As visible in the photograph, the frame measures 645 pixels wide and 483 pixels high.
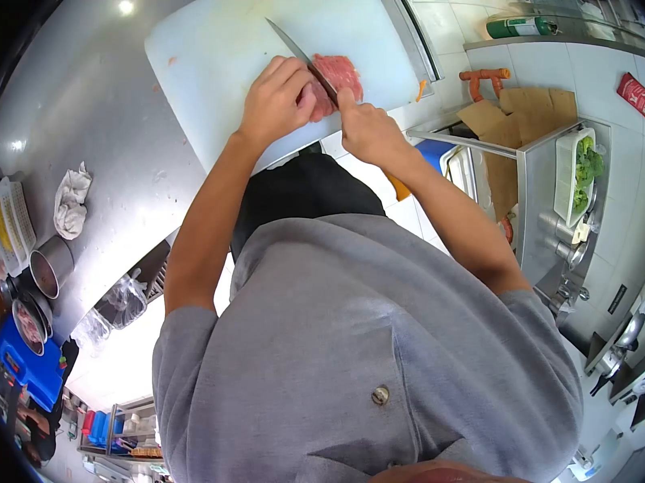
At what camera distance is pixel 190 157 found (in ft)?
1.17

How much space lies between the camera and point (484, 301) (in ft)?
0.64

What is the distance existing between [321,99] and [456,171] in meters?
0.94

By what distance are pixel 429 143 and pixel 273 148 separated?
118.1 centimetres

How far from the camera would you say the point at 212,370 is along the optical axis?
0.562ft

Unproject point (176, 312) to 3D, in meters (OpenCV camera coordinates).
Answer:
(-0.162, 0.076, 0.230)

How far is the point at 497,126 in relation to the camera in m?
0.98

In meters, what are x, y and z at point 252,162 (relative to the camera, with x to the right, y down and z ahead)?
(-0.092, -0.102, 0.299)

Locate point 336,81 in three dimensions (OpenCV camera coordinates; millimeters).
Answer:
(16, -244, 319)

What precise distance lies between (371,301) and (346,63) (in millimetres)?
358

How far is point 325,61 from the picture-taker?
0.996 feet

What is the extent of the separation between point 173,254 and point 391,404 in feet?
0.90

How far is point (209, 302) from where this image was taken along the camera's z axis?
285 millimetres

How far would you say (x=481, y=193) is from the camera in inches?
44.05

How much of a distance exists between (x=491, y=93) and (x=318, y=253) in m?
1.53

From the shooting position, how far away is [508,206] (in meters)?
1.23

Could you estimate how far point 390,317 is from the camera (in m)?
0.18
